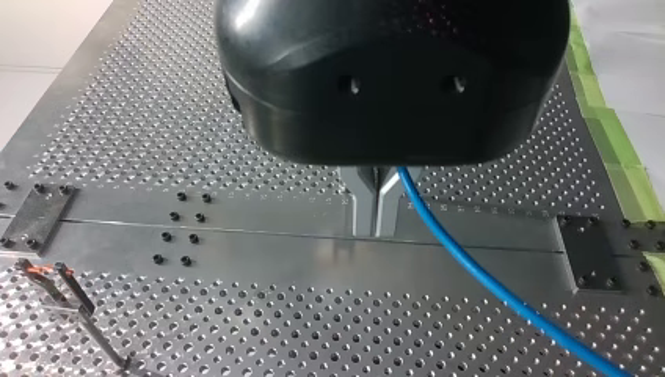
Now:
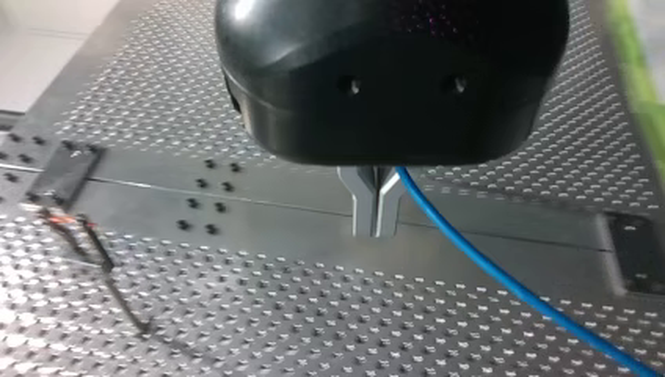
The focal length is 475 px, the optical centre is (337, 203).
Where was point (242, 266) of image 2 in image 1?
[220, 295]
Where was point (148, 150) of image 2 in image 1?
[120, 187]
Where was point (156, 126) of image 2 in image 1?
[128, 163]
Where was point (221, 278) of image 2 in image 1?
[200, 309]
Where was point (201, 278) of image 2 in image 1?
[180, 311]
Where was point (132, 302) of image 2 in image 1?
[111, 339]
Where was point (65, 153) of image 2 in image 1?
[37, 196]
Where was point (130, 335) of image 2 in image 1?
[111, 372]
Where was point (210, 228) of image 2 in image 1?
[186, 260]
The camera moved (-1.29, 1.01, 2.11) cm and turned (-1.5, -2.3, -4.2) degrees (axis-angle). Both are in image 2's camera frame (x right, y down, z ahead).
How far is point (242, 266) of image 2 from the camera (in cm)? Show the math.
Match in image 1: (220, 295)
Lens distortion: small
With the camera's turn undone = (220, 295) rotated by (1.5, 2.3, 4.2) degrees = (235, 273)
Disparity in x = 235 - 242 = -7 px, too small to triangulate
Estimated depth ≈ 47.6 cm
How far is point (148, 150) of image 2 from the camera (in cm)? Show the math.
Match in image 1: (120, 187)
Lens distortion: small
With the camera's turn undone = (120, 187) rotated by (1.5, 2.3, 4.2) degrees = (144, 160)
Disparity in y = 160 - 150 = 10 px
Pixels from centre = 160 - 203 = -43 px
Depth = (focal length * move down - pixels from centre * move ahead) / disparity = (475 * 1.01 - (-43) * 2.11) / 10 = (479.75 - (-90.73)) / 10 = 570.48 / 10 = 57.0 cm
